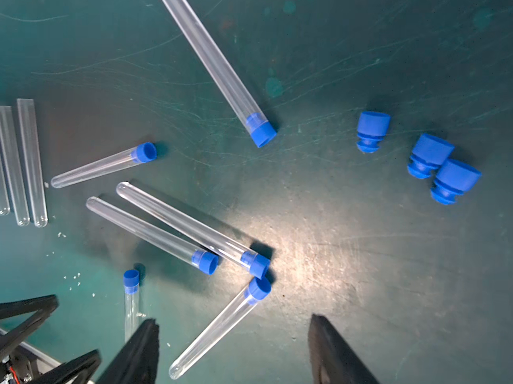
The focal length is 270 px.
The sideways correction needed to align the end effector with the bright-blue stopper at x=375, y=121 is 0.079 m right.
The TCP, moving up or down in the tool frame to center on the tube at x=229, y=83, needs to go 0.062 m up.
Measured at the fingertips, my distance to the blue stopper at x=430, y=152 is 0.131 m.
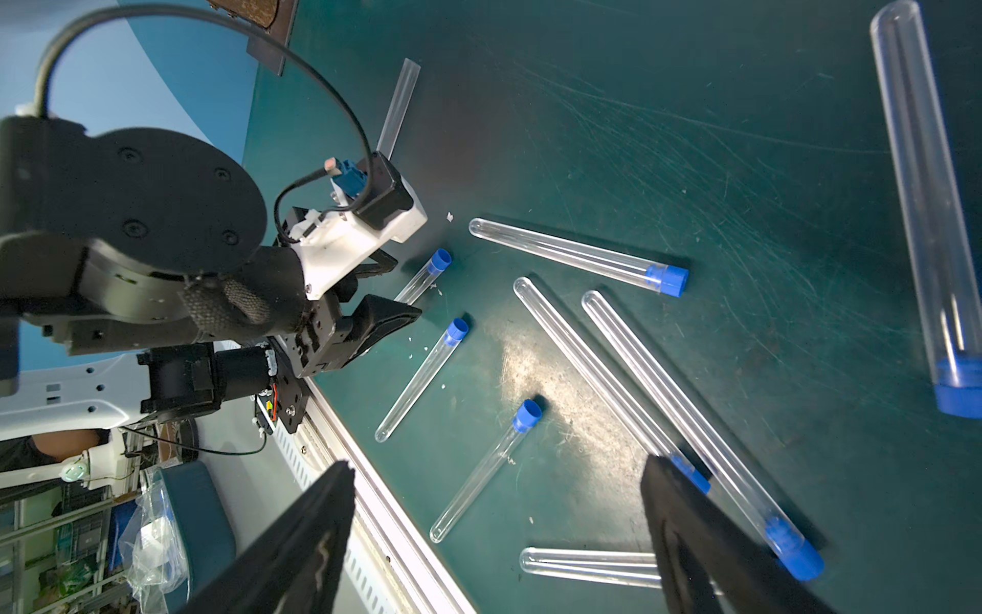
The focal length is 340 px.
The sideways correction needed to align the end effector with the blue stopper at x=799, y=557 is 0.143 m right.
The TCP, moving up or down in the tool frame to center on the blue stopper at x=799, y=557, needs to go 0.090 m down.
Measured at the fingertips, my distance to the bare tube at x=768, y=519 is 0.170 m.
